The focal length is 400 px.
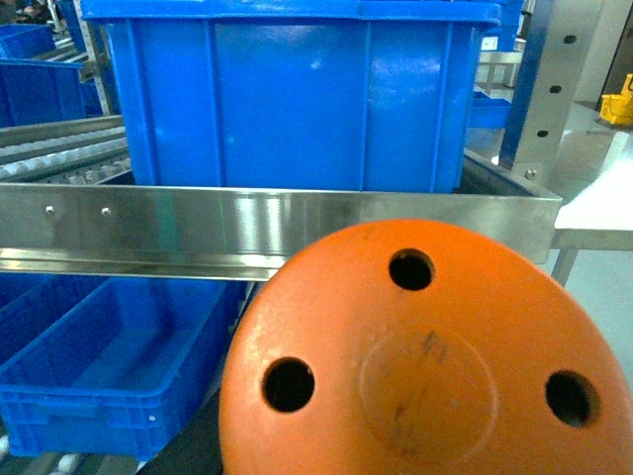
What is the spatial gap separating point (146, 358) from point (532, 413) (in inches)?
42.06

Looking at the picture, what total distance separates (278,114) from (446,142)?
0.155 meters

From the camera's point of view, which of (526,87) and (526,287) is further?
(526,87)

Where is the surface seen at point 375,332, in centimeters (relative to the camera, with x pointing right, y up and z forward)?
(0.9, -1.6, 7.3)

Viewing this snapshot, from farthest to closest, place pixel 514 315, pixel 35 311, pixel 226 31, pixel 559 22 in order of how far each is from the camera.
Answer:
1. pixel 35 311
2. pixel 559 22
3. pixel 226 31
4. pixel 514 315

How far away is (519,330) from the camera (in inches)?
2.83

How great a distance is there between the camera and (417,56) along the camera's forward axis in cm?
33.4

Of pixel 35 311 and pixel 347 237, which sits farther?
pixel 35 311

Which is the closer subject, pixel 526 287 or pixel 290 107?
pixel 526 287

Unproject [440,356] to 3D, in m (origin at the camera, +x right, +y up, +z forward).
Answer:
(0.021, -0.020, 0.071)

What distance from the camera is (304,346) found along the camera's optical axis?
2.89 inches

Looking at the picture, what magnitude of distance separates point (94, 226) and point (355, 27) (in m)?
0.299

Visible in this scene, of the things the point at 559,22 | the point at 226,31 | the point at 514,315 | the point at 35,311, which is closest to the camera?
the point at 514,315

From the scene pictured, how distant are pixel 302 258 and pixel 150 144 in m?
0.342

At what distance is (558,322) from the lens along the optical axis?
0.237ft

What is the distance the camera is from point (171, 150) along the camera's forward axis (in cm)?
37.6

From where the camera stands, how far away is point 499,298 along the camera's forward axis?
0.246ft

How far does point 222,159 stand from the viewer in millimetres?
374

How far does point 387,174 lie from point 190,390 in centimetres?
64.4

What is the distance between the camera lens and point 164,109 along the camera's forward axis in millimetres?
360

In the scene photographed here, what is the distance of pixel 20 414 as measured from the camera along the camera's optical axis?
2.285ft

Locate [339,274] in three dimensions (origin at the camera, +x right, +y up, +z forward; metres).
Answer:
(0.003, -0.006, 0.079)
